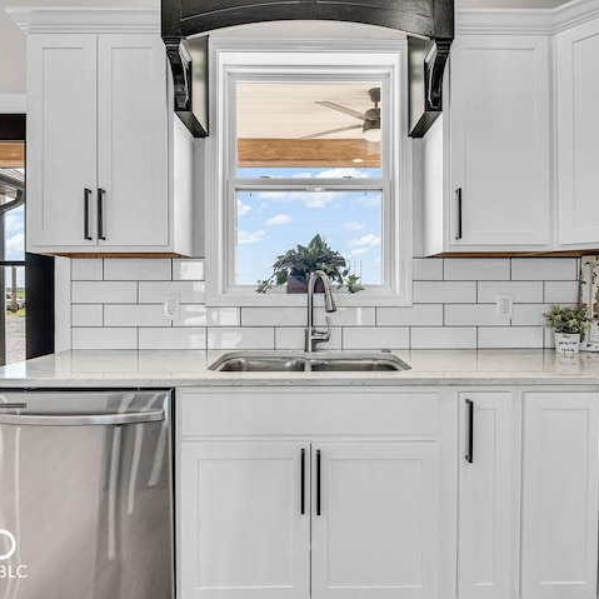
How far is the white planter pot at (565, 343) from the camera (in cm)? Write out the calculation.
Edge pixels: (554, 343), (580, 343)
True size ≈ 10.9 cm
Apparent size = 580 - 554 = 26 px
Focal length ≈ 480 px
Distance from the camera = focal length * true size / apparent size = 480 * 10.9 / 26 = 201.2 cm
